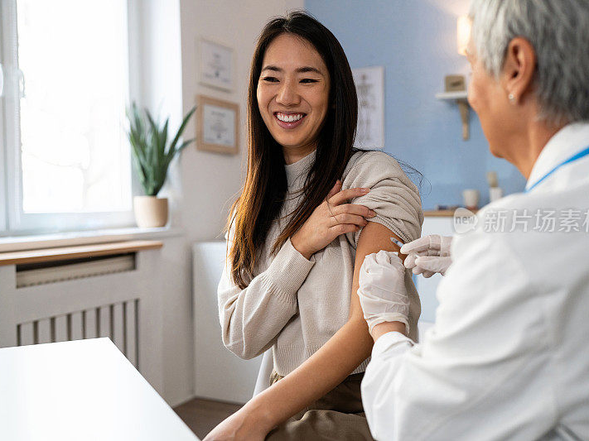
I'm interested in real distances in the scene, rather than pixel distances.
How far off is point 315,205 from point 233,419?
542mm

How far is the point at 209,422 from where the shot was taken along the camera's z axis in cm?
270

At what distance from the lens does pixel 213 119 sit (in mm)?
3238

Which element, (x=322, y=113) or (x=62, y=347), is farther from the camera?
(x=322, y=113)

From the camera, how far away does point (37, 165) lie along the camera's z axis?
2586 millimetres

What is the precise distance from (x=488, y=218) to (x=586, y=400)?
22 centimetres

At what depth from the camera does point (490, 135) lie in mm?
756

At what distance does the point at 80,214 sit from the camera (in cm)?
277

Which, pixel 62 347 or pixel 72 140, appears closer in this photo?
pixel 62 347

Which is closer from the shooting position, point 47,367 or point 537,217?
point 537,217

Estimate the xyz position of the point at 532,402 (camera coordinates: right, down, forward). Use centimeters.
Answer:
(26, 20, 61)

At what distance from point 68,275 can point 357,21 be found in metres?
2.74

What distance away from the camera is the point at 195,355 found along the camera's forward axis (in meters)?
3.06

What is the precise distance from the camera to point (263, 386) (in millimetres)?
1420

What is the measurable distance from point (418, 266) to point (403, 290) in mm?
67

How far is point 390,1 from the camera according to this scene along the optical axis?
12.9 feet

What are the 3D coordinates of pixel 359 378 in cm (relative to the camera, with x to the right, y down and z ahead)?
(15, 35, 125)

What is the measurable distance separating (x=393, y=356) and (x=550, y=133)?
36cm

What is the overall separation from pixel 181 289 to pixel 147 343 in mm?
365

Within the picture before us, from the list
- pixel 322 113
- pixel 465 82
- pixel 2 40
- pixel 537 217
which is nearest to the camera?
pixel 537 217

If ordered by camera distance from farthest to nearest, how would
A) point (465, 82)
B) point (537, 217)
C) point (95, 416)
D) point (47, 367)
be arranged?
point (465, 82) → point (47, 367) → point (95, 416) → point (537, 217)

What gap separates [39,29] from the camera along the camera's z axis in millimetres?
2592

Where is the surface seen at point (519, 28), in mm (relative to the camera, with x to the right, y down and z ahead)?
(265, -226, 656)
